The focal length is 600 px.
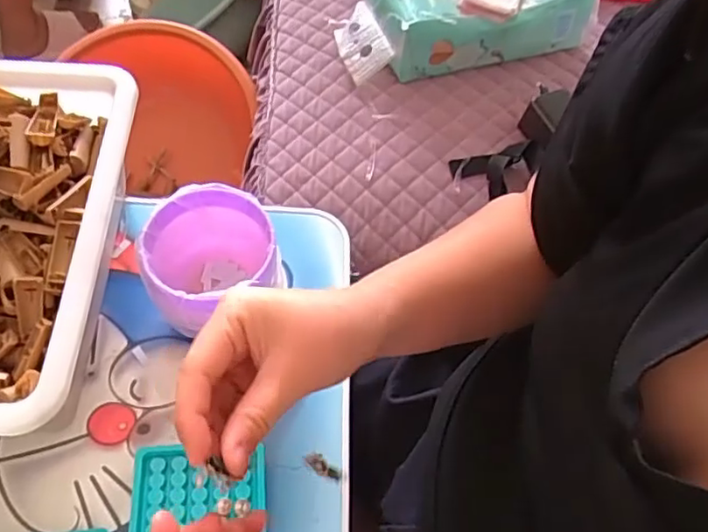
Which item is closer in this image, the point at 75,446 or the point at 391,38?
the point at 75,446

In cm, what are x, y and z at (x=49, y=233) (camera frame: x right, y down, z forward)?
(-24.2, -2.6, 46.3)

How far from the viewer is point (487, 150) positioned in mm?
756

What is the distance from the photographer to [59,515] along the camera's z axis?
1.454ft

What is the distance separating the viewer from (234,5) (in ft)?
3.997

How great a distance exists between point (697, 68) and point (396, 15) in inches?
21.93

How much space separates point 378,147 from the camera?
74.9 cm

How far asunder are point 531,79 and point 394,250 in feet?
1.097

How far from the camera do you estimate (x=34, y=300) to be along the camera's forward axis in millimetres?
452

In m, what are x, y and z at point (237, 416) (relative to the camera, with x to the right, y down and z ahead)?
(-0.056, 0.072, 0.285)

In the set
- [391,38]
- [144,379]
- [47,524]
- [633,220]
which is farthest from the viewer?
[391,38]

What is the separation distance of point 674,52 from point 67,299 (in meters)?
0.390

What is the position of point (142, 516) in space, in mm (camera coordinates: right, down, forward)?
(-152, 179, 424)

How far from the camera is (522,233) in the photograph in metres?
0.422

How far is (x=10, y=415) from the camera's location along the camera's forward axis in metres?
0.362

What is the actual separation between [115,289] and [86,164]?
11.9 centimetres

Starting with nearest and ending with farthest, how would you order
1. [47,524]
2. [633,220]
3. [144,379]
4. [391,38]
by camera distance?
1. [633,220]
2. [47,524]
3. [144,379]
4. [391,38]

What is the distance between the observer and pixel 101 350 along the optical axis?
20.26 inches

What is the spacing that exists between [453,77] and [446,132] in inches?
3.93

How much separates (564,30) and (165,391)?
70.2cm

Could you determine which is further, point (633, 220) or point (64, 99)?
point (64, 99)

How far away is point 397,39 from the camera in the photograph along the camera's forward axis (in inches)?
29.70

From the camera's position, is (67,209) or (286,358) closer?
(286,358)
